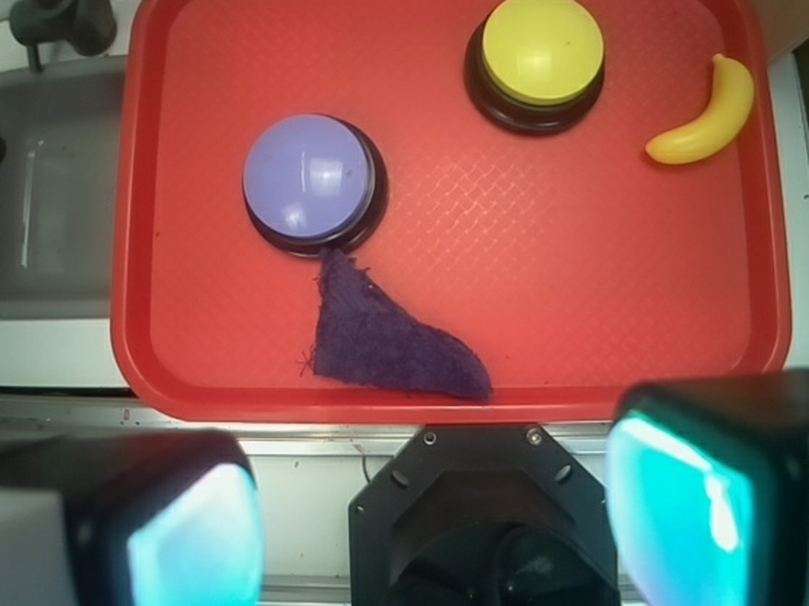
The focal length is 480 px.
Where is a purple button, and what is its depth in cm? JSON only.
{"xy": [308, 178], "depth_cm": 25.5}
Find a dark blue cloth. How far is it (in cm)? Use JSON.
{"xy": [387, 342], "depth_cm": 26.8}
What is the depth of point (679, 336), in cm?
28.6
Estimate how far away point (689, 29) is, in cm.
30.2
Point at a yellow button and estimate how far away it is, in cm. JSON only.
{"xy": [541, 48], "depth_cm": 26.3}
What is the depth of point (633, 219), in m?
0.291
